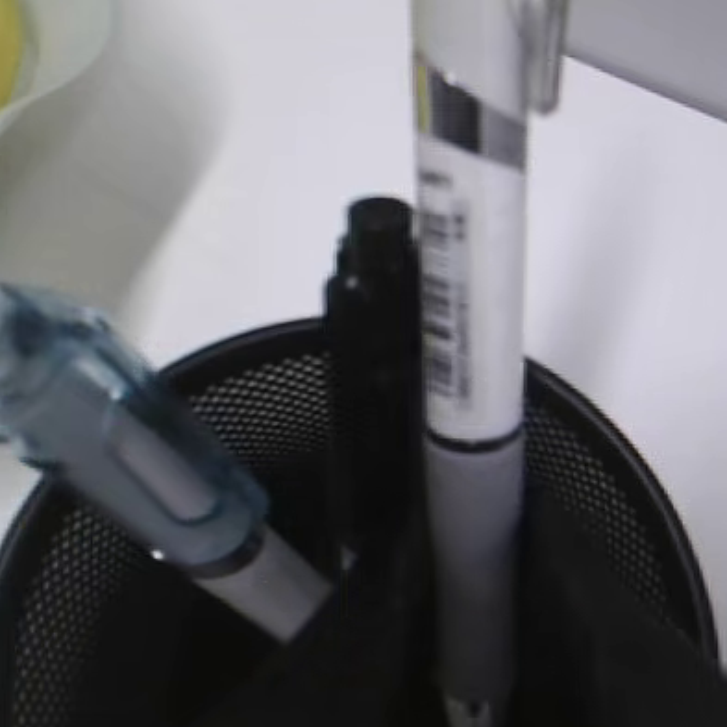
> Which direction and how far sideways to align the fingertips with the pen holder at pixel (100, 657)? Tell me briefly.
4.9 centimetres to the left.
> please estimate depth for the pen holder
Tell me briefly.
11.7 centimetres or so.
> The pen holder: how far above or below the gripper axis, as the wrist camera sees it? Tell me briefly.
0.7 centimetres down in the tool frame.
